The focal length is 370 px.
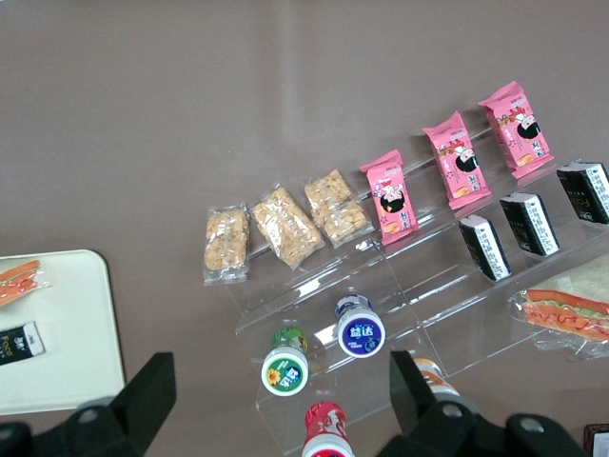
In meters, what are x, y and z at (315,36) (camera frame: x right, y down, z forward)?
(0.010, -0.290, 0.549)

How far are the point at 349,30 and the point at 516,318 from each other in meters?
0.468

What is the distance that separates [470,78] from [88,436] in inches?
24.24

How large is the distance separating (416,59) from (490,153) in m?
0.182

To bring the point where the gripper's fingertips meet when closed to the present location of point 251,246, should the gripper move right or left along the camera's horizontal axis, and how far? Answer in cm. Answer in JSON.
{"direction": "left", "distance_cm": 8.1}

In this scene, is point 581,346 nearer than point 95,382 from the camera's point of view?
Yes

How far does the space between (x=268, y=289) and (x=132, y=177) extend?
0.919 feet

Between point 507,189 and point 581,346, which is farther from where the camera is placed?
point 507,189

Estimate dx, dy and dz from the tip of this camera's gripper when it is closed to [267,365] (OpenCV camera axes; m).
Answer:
(-0.038, 0.106, 0.274)

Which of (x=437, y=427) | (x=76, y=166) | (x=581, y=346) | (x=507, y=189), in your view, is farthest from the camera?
(x=76, y=166)

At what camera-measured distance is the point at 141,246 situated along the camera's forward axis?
23.18 inches

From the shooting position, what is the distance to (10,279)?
0.552 meters

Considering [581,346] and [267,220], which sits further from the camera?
[267,220]

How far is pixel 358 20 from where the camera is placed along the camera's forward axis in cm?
54.6

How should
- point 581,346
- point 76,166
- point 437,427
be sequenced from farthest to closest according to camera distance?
point 76,166
point 581,346
point 437,427

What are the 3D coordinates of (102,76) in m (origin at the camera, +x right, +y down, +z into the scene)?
(-0.320, -0.236, 0.563)

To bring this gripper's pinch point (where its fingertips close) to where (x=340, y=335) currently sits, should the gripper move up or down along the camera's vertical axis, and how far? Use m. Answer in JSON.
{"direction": "down", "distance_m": 0.071}

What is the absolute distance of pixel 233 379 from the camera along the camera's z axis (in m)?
0.609

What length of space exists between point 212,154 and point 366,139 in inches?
9.46

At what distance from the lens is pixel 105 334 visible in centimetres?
60.2

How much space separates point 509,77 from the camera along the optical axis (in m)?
0.548

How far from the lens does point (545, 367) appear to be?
0.593m

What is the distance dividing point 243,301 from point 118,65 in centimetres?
41.6

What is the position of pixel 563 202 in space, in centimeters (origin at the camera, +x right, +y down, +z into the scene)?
(38.3, -4.0, 54.5)

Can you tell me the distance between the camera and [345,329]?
1.402 ft

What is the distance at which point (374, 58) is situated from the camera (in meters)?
0.551

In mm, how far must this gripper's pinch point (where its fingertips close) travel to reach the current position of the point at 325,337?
423
